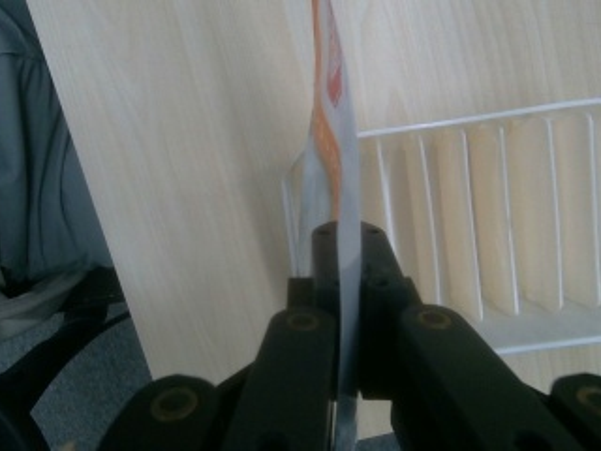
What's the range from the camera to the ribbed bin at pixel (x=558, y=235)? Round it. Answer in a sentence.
The depth is 27 cm.
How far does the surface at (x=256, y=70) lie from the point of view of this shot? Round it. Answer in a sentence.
It's 31 cm away.
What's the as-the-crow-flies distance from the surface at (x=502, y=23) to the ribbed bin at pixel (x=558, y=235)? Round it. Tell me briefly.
Around 16 cm.
